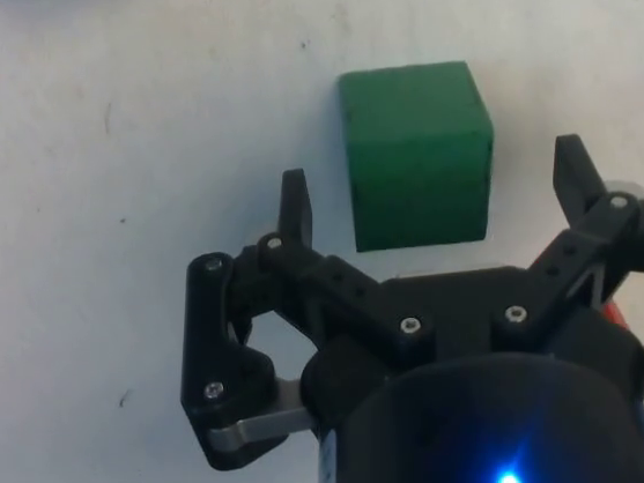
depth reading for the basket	Not found
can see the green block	Y
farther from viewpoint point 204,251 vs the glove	No glove visible
